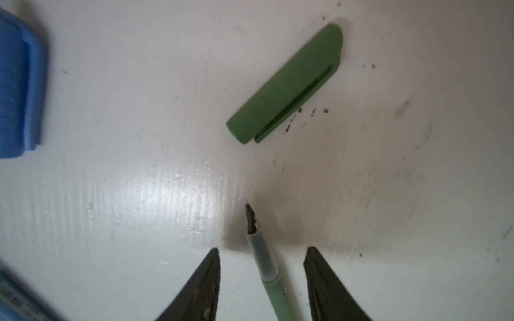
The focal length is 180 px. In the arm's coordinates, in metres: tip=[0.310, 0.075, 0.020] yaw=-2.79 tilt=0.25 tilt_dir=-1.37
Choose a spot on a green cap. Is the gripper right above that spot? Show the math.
Green cap: at (287, 83)
Spot straight below the gripper: (261, 252)
Offset right in the picture ≈ 0.010 m
Offset up in the picture ≈ 0.082 m
Picture right, in the arm's axes = (cos(yaw), sin(yaw)) = (cos(-2.79), sin(-2.79)) = (-0.939, -0.344)
Picture up, in the arm's axes = (-sin(yaw), cos(yaw)) = (0.344, -0.939)
Move = offset right × picture right + offset up × picture up = 0.010 × (-0.939, -0.344) + 0.082 × (0.344, -0.939) = (0.019, -0.080) m
New position = tip + move = (0.310, 0.075) + (0.019, -0.080) = (0.329, -0.005) m
Distance to move = √(0.019² + (-0.080)²) = 0.082 m
Lined up (within 0.02 m)? 0.082 ≥ 0.02, so no
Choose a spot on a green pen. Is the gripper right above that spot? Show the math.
Green pen: at (271, 288)
Spot straight below the gripper: (261, 252)
Offset right in the picture ≈ 0.005 m
Offset up in the picture ≈ -0.021 m
Picture right, in the arm's axes = (cos(yaw), sin(yaw)) = (cos(-2.79), sin(-2.79)) = (-0.939, -0.344)
Picture up, in the arm's axes = (-sin(yaw), cos(yaw)) = (0.344, -0.939)
Move = offset right × picture right + offset up × picture up = 0.005 × (-0.939, -0.344) + (-0.021) × (0.344, -0.939) = (-0.012, 0.018) m
New position = tip + move = (0.310, 0.075) + (-0.012, 0.018) = (0.298, 0.093) m
Distance to move = √((-0.012)² + 0.018²) = 0.022 m
Lined up (within 0.02 m)? 0.022 ≥ 0.02, so no
